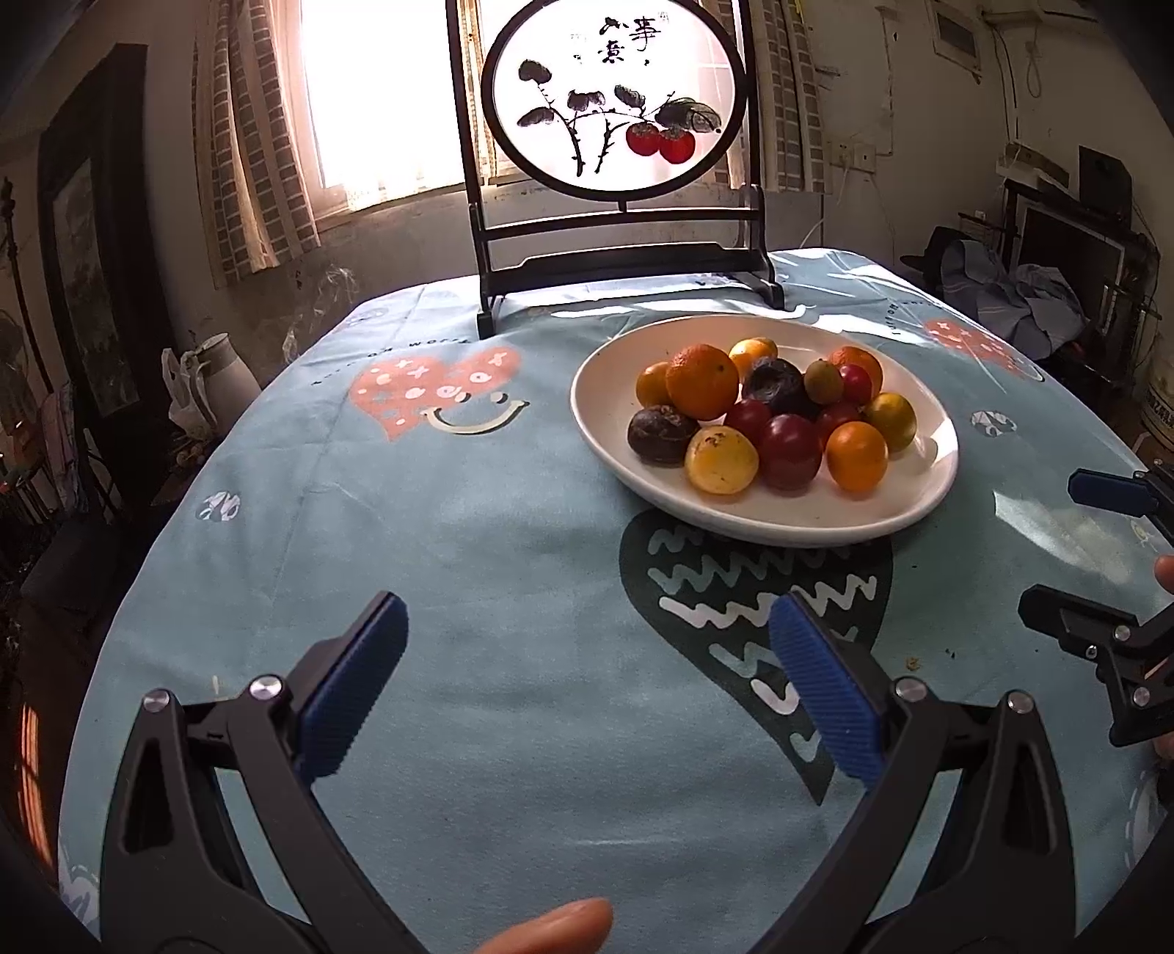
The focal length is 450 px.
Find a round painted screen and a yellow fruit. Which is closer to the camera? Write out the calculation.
Round painted screen: pixel (615, 96), depth ≈ 38.3 cm
Yellow fruit: pixel (721, 461), depth ≈ 21.4 cm
Compare the depths: 21.4 < 38.3
Answer: yellow fruit
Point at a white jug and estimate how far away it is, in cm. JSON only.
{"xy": [224, 368], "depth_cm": 70.2}
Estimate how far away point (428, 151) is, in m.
0.859
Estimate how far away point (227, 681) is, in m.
0.158
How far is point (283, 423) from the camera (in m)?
0.332
